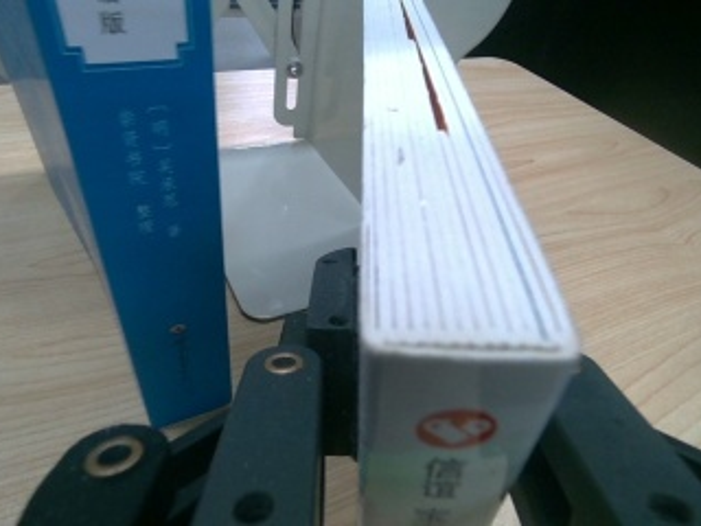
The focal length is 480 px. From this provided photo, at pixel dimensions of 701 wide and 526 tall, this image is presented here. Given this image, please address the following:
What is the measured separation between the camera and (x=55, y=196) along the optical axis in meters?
0.233

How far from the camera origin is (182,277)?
4.68 inches

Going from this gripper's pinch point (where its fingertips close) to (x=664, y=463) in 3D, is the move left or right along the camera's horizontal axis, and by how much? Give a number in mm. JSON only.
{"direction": "right", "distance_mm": 28}

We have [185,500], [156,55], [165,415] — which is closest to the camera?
[185,500]

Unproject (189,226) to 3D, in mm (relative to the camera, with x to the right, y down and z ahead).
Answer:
(-37, -8, 110)

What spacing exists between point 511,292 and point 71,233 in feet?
0.732

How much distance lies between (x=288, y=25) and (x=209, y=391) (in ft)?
0.662

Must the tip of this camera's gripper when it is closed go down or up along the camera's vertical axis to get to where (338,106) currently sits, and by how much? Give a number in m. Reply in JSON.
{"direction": "up", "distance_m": 0.096}

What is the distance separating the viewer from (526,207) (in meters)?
0.290

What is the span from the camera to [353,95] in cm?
25.5

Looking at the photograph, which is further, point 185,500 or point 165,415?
point 165,415

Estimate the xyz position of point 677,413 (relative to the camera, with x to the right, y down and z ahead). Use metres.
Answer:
(0.133, 0.061, 0.194)

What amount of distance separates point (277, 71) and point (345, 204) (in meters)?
0.090

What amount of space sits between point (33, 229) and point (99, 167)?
0.521 ft

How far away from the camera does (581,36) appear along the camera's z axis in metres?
1.170

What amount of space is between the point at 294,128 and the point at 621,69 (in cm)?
103.7

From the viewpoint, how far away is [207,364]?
0.146 m

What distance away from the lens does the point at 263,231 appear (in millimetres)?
236

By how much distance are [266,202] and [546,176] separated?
0.192 m

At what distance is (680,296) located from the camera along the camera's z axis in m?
0.248

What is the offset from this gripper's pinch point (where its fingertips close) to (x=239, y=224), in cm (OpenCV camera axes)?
(-6.4, -2.7, 12.3)

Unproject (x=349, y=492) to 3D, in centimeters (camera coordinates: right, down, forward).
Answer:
(0.0, 7.3, 15.1)

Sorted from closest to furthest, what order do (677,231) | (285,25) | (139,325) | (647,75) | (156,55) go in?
(156,55) < (139,325) < (285,25) < (677,231) < (647,75)

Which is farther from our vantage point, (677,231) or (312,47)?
(677,231)

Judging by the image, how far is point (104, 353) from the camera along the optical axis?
175mm

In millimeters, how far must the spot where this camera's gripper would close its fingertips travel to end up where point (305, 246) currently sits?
122

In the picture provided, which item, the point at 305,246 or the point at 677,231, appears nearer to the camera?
the point at 305,246
